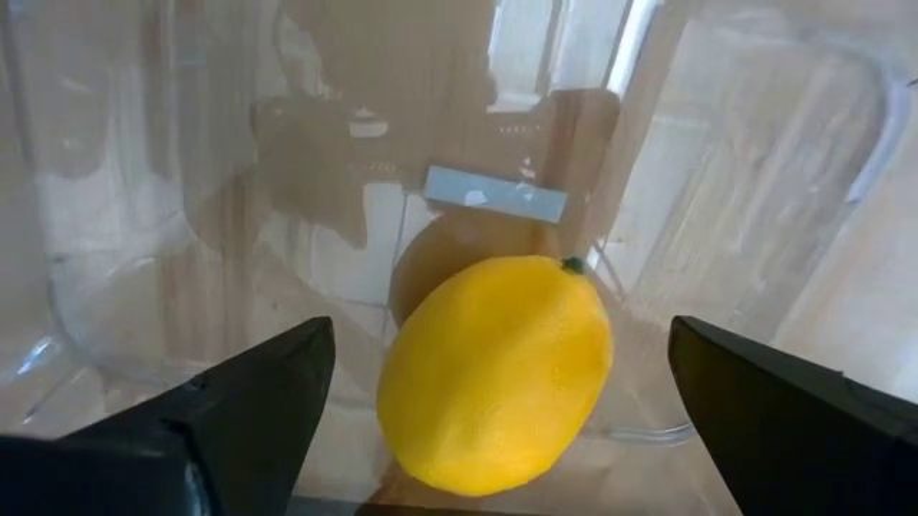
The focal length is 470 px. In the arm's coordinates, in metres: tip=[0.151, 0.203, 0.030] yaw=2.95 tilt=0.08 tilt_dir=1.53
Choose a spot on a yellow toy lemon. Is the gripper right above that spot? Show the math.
Yellow toy lemon: at (494, 374)
Going straight down, the gripper lands at: (503, 339)
Gap right in the image ≈ -0.003 m
Gap up in the image ≈ -0.001 m
Image right, in the arm's axes = (cos(yaw), sin(yaw)) = (cos(2.95), sin(2.95)) = (-0.982, 0.190)
Image up, in the arm's axes = (-sin(yaw), cos(yaw)) = (-0.190, -0.982)
Move = gap right · image right + gap up · image up = -0.003 · (-0.982, 0.190) + (-0.001) · (-0.190, -0.982) = (0.003, 0.000) m
Target = tip + move = (0.151, 0.203) + (0.003, 0.000) = (0.154, 0.203) m
Length of the move = √(0.003² + 0.000²) = 0.003 m
Lined up (within 0.02 m)? 0.003 < 0.02, so yes
